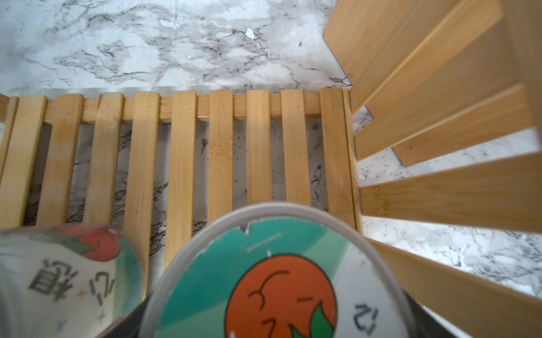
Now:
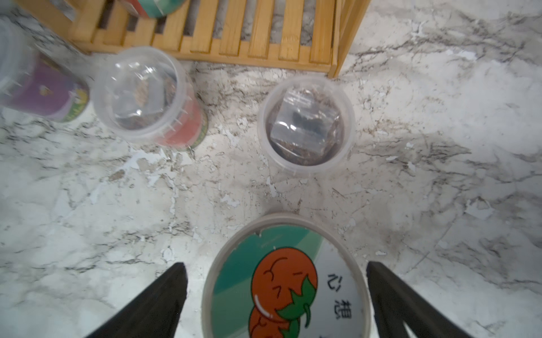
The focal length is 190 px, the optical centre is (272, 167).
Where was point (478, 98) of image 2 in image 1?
out of view
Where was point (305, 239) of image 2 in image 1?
moved
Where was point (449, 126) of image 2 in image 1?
out of view
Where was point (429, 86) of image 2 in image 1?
out of view
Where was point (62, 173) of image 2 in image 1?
out of view
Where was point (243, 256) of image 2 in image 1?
moved
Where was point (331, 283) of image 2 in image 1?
moved
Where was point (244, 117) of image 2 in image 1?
out of view
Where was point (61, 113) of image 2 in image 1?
out of view
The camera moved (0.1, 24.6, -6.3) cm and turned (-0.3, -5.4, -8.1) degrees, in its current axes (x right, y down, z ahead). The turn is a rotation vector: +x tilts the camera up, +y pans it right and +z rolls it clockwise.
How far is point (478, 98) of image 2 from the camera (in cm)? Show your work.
Match in image 1: out of view, so can't triangulate
Estimated depth: about 19.9 cm
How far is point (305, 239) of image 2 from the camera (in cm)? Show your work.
Match in image 1: it moved, so can't triangulate
Estimated depth: about 9.8 cm
